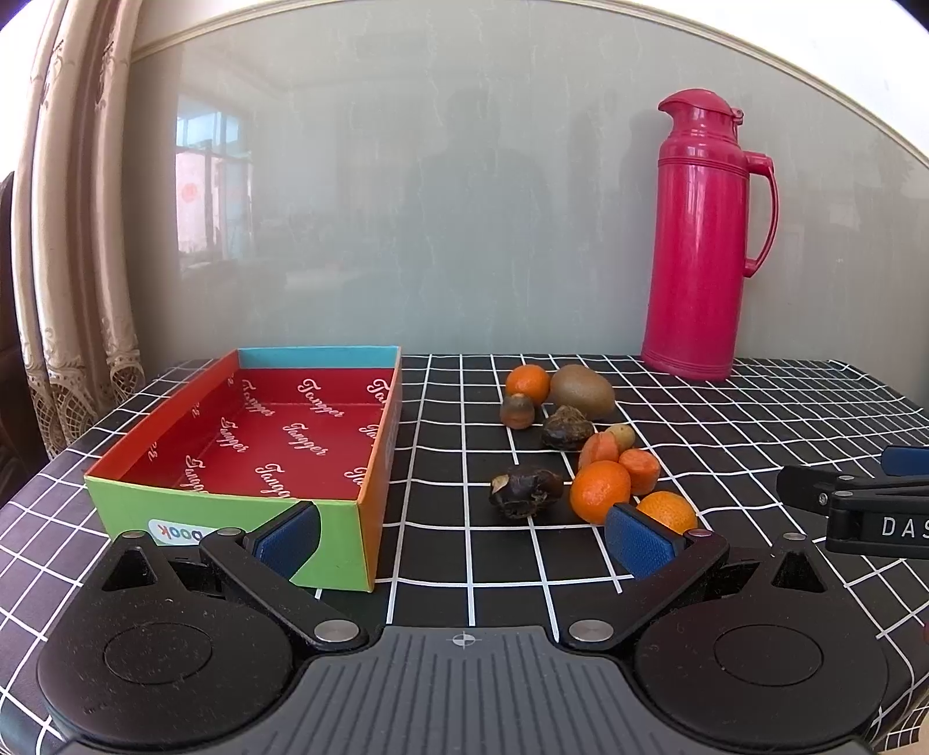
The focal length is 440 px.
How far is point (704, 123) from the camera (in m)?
0.399
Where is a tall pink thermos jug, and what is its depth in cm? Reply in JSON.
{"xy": [701, 266], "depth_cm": 45.9}
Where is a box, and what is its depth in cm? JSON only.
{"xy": [266, 431], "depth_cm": 35.0}
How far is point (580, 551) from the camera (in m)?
0.234
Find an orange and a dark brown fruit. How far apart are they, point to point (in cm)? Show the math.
Orange: pixel (601, 486), depth ≈ 24.2 cm
Dark brown fruit: pixel (524, 491), depth ≈ 24.6 cm
Offset across the image ≈ 4.6 cm
Depth offset = 24.6 - 24.2 = 0.4 cm
Straight-line distance = √(offset across the image² + depth offset²) = √(4.6² + 0.4²) = 4.6 cm
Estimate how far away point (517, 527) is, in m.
0.255
